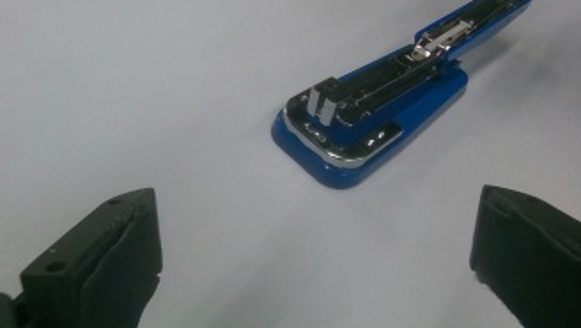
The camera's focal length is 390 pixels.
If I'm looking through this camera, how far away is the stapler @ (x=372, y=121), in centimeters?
20.3 cm
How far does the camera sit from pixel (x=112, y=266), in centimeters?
6.9 cm
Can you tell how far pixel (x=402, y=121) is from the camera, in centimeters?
21.8 cm
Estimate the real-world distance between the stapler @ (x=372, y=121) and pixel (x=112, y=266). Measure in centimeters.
15.9 cm
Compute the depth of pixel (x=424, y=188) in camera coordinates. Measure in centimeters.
20.3 cm
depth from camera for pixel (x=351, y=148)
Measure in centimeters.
19.2 cm
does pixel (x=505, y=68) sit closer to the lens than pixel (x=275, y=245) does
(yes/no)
no
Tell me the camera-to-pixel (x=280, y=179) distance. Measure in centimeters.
19.4 cm
